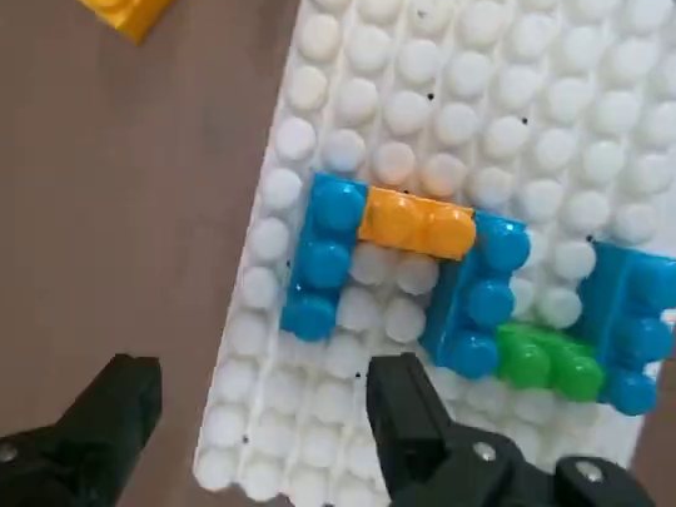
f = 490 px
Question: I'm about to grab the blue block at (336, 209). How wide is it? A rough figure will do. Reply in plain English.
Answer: The width across the blue block at (336, 209) works out to 30mm.

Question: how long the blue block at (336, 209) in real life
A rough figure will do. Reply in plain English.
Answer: The true length of the blue block at (336, 209), not its pixel size, is 90mm.

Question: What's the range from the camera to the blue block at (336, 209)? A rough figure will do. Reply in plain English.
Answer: From where the picture was taken, the blue block at (336, 209) is about 259mm away.

